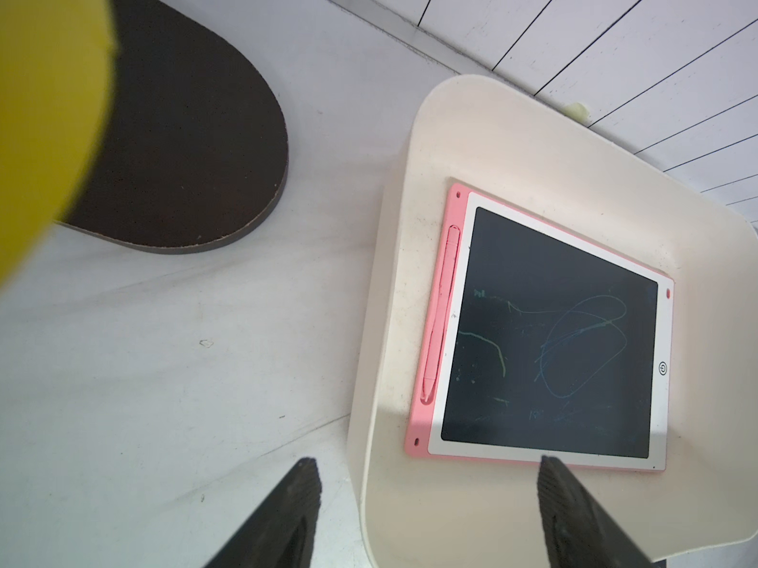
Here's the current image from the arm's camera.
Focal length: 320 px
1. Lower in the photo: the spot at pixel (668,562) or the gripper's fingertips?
In the photo, the spot at pixel (668,562) appears lower than the gripper's fingertips.
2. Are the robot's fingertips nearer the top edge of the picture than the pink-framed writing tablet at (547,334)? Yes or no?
No.
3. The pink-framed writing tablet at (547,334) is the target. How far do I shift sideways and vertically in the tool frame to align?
It's 0.103 m to the right and 0.060 m down.
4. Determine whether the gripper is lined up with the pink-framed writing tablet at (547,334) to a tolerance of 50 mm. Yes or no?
No.
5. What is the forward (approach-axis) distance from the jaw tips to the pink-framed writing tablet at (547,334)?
I'd say 0.155 m.
